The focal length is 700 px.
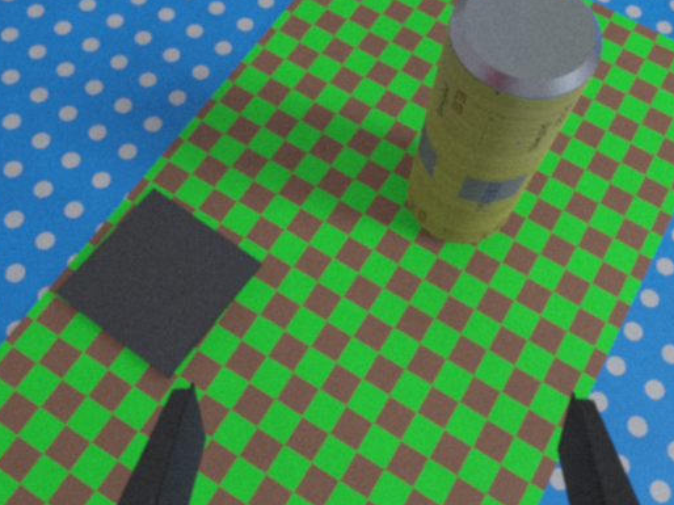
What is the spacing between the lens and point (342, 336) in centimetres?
32.7

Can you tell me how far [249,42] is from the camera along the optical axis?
1.277ft

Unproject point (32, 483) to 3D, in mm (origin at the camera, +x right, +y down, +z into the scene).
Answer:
(-128, 97, 301)

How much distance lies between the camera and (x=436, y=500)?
11.86 inches

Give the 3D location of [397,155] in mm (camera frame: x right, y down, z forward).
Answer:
(32, -51, 363)

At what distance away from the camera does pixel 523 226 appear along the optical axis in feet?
1.148

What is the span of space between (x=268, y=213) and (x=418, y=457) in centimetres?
13.7

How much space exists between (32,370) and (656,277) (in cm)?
30.0

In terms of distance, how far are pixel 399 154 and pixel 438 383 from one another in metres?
0.121

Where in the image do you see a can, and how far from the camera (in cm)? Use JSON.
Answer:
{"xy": [498, 100], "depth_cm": 22.9}

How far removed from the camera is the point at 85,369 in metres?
0.319

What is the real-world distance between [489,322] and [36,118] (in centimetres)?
25.5

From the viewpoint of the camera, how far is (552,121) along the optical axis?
242 millimetres

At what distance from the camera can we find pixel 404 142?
14.43 inches

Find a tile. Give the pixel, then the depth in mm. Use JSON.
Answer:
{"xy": [159, 281], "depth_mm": 331}

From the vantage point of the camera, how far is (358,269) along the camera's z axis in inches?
13.37
